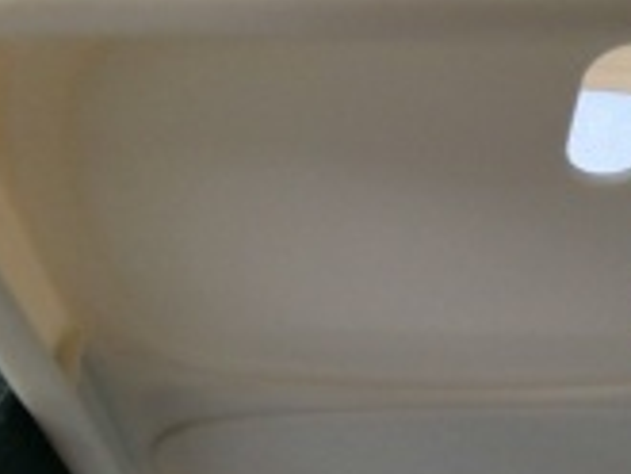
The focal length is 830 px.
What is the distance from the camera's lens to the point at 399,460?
0.085 meters

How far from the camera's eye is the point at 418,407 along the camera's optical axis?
0.078 m

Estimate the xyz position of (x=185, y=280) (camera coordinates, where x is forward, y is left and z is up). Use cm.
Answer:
(6.9, 1.0, -0.4)

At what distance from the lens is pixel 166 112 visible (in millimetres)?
57

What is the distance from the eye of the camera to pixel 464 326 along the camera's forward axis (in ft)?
0.231

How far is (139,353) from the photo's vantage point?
0.075m

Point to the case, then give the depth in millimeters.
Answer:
[388,349], 73 millimeters

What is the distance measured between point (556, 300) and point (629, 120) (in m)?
0.376

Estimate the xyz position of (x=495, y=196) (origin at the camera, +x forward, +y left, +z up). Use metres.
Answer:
(0.060, -0.013, 0.003)

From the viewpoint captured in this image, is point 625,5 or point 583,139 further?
point 583,139

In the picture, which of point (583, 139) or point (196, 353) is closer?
point (196, 353)

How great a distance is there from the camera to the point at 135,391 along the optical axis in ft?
0.257

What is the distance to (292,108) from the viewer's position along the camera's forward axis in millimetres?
56

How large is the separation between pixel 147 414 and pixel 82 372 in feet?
0.034

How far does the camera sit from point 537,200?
0.060m

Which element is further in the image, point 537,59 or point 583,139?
point 583,139

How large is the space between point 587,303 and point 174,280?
0.111 feet
